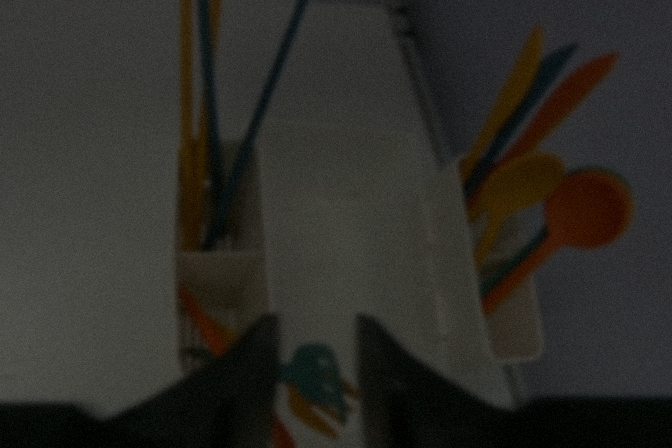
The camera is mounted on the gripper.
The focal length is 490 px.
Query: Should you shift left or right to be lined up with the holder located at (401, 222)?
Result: Confirmed: right.
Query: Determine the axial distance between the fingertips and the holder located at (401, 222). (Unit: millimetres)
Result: Roughly 168 mm.
